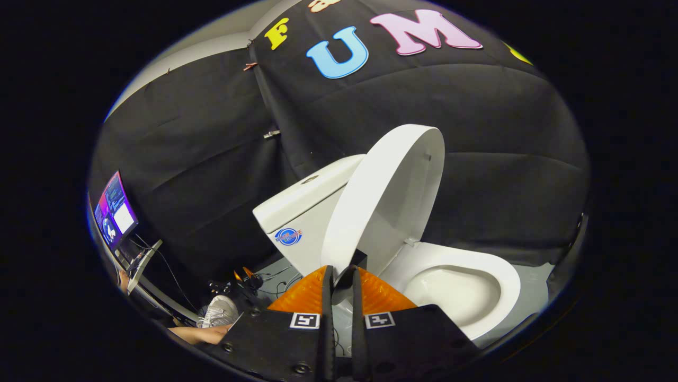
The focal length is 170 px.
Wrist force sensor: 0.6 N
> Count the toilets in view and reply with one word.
One
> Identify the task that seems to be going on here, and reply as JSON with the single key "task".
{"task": "lifting or lowering the toilet lid"}
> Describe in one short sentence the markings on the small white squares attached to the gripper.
They have black, blocky patterns like fiducial markers.
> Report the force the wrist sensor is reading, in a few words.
0.6 N
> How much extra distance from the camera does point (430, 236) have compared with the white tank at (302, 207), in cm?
47.8
